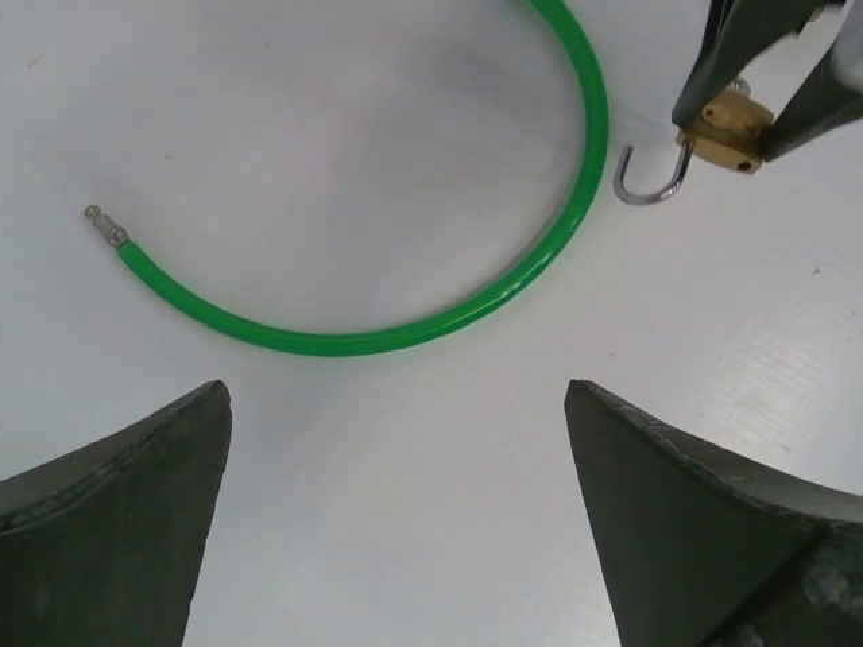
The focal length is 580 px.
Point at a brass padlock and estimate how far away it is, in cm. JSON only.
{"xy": [724, 128], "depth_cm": 25.1}
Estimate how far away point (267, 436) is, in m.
0.302
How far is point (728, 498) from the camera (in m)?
0.076
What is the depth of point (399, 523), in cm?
28.9
